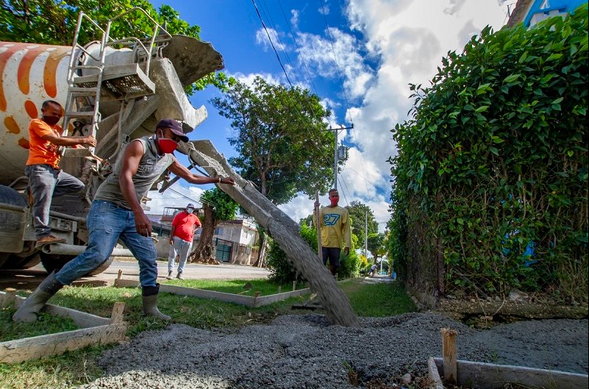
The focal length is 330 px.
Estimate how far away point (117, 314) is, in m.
2.566
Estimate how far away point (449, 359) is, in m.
1.710
